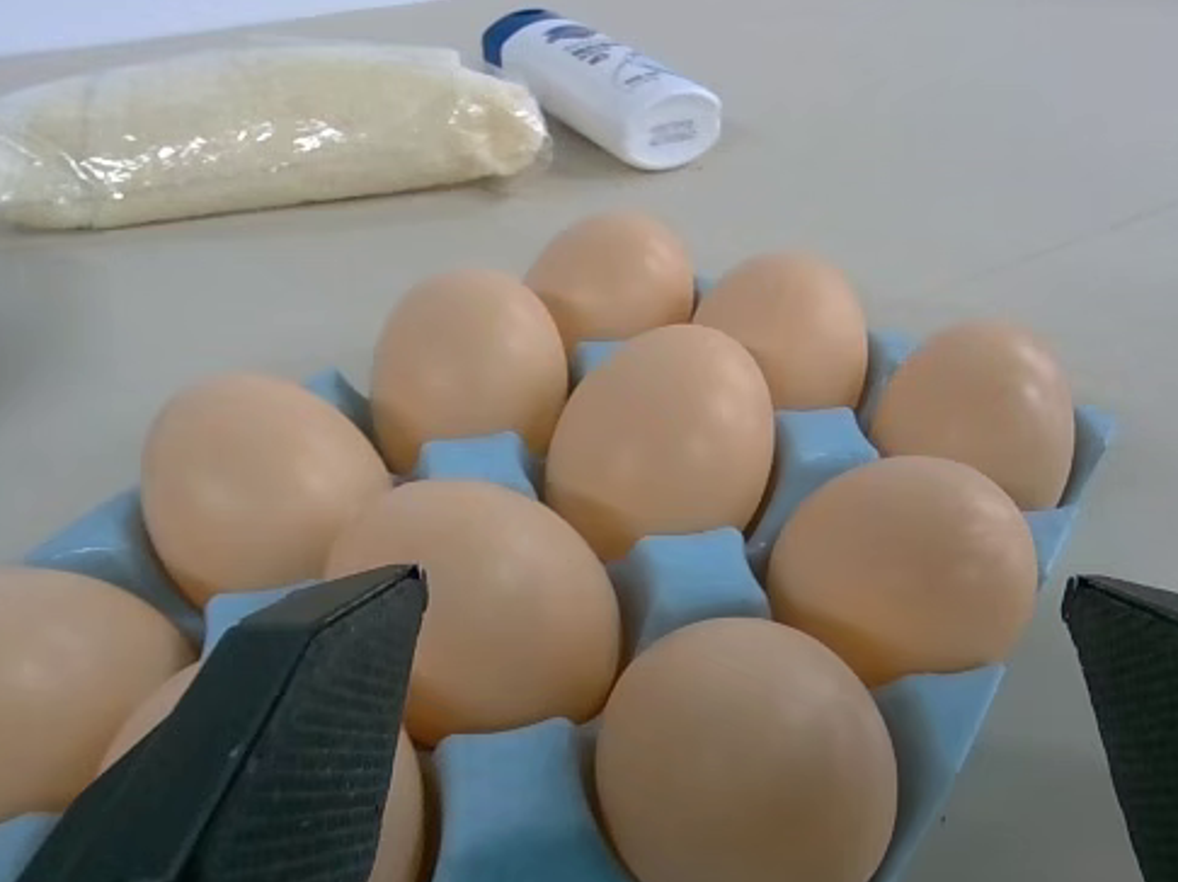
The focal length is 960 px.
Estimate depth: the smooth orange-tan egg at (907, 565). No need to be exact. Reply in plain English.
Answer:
The smooth orange-tan egg at (907, 565) lies at roughly 15 centimetres from the camera.
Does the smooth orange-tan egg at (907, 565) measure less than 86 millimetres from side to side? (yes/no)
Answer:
yes
